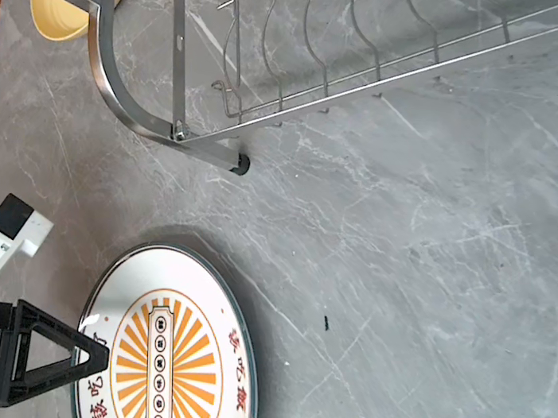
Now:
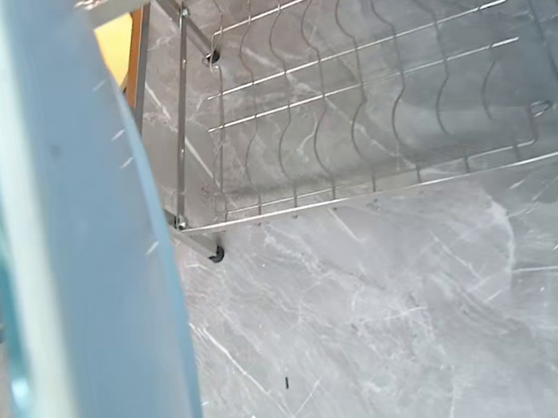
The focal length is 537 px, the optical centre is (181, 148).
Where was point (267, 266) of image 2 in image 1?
[301, 177]
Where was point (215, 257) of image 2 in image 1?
[238, 169]
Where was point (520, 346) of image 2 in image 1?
out of view
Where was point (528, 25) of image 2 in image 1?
out of view
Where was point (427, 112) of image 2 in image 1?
out of view
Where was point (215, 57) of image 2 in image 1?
out of view
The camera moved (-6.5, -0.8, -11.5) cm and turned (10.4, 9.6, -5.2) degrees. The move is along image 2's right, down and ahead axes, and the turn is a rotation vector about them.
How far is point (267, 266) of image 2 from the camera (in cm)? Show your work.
In image 1: (301, 177)
Lens distortion: small, but non-square pixels can throw off triangulation
Estimated depth: about 50.3 cm
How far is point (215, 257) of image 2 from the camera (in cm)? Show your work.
In image 1: (238, 169)
Lens distortion: small, but non-square pixels can throw off triangulation
Estimated depth: about 53.4 cm
